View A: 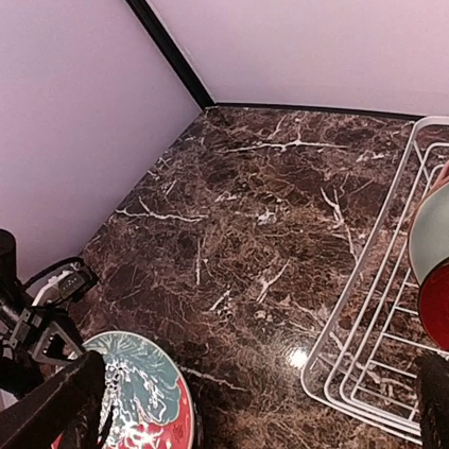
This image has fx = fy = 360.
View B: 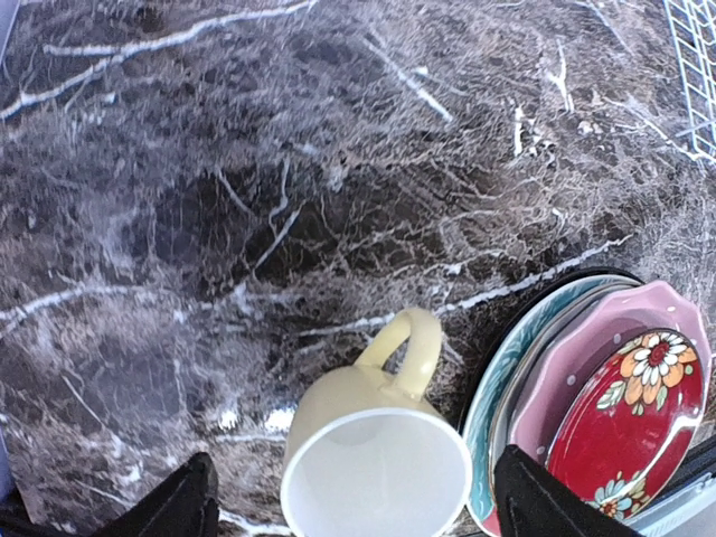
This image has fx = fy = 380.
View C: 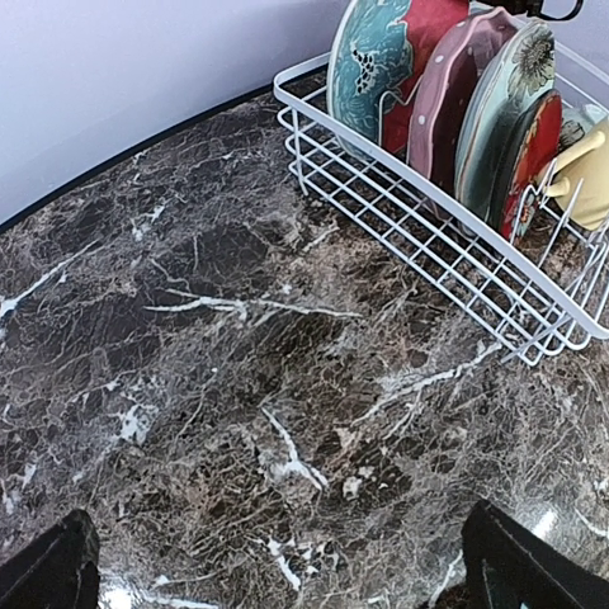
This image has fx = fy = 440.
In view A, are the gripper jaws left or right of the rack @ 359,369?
left

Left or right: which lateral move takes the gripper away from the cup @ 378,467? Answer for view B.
left

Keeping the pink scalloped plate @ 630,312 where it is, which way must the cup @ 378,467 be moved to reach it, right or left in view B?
right

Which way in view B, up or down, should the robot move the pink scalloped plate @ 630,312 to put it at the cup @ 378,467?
down

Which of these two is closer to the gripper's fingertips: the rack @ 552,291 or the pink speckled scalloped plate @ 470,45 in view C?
rack

